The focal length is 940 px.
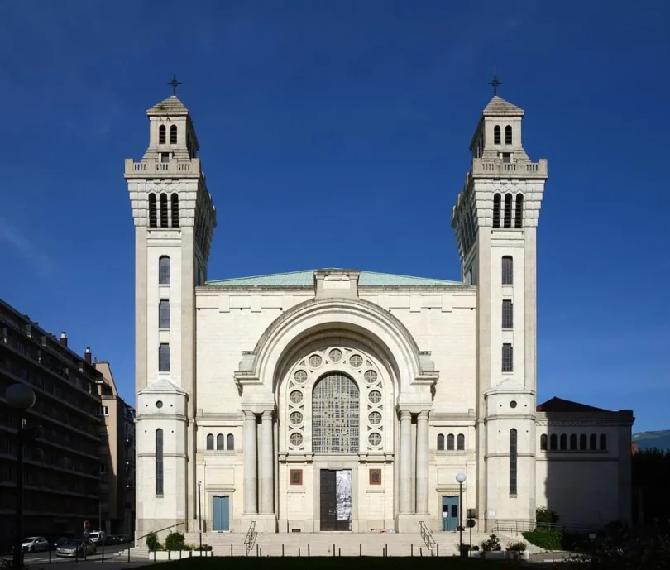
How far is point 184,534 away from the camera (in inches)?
2082

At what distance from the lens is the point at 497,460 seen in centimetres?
5538

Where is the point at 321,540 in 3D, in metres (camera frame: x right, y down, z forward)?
(-0.75, 13.96, 51.44)

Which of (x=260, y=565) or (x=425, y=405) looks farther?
(x=425, y=405)

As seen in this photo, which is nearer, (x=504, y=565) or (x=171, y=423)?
(x=504, y=565)

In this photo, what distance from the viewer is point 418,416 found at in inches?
2253

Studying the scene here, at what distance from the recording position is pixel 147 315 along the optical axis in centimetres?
5756

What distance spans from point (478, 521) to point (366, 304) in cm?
1459

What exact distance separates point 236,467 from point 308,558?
1703 cm

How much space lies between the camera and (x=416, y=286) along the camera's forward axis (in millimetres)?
59500

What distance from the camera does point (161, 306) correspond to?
58.1 meters

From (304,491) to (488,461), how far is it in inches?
466

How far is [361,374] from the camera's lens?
60.2 m

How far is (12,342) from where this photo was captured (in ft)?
235

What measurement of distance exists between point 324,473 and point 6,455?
76.3 ft

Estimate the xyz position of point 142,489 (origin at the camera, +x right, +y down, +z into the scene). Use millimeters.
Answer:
(-11200, 11898, 54844)

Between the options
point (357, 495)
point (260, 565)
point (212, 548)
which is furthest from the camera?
point (357, 495)

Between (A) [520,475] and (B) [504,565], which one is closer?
(B) [504,565]

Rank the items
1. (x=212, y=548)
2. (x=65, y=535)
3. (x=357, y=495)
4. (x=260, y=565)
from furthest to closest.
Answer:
1. (x=65, y=535)
2. (x=357, y=495)
3. (x=212, y=548)
4. (x=260, y=565)

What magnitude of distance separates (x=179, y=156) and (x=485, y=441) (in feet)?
84.4

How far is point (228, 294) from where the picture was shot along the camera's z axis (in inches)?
2336

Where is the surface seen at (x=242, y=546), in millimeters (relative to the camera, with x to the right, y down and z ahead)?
(-4976, 14103, 50812)

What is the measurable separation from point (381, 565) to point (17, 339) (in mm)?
45650
